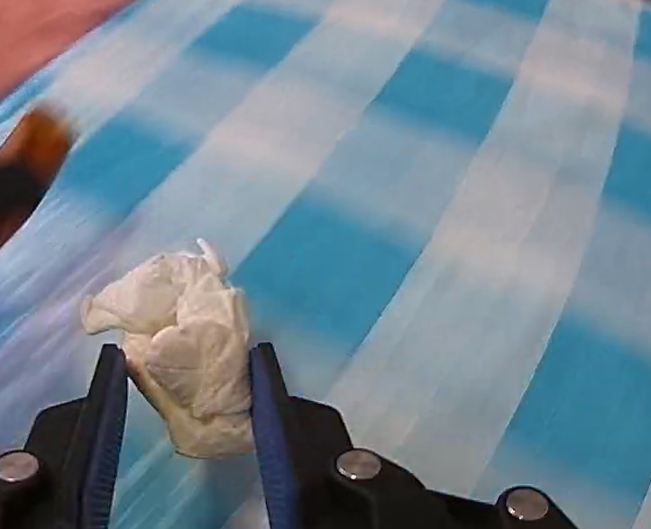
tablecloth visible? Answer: yes
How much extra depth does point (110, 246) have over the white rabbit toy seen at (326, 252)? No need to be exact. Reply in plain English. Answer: I can't tell, because I don't see any white rabbit toy.
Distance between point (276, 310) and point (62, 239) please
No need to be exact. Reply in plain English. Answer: In the real scene, point (276, 310) and point (62, 239) are separated by 103 mm, point to point.
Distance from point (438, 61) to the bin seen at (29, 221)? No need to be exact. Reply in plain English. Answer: I can't find the bin in this picture.
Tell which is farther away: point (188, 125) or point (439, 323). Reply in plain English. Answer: Of the two, point (188, 125) and point (439, 323), the farther is point (188, 125).
